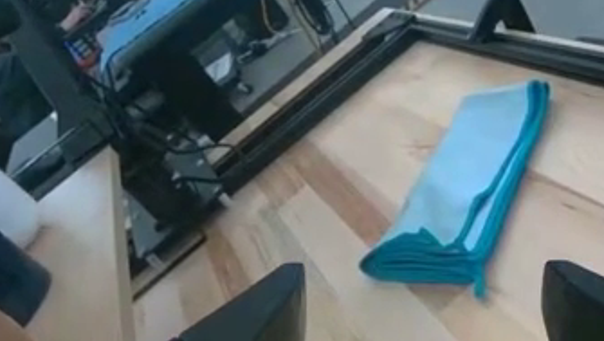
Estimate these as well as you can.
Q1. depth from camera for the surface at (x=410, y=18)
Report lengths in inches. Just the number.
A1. 29.7

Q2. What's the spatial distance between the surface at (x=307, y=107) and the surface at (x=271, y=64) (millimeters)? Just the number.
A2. 3068

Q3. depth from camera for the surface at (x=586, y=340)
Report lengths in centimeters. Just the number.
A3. 8.3

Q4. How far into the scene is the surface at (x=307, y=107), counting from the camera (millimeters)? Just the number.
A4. 751

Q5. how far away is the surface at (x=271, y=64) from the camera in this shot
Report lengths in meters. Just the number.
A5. 3.755

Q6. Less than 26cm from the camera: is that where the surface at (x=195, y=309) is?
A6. nope

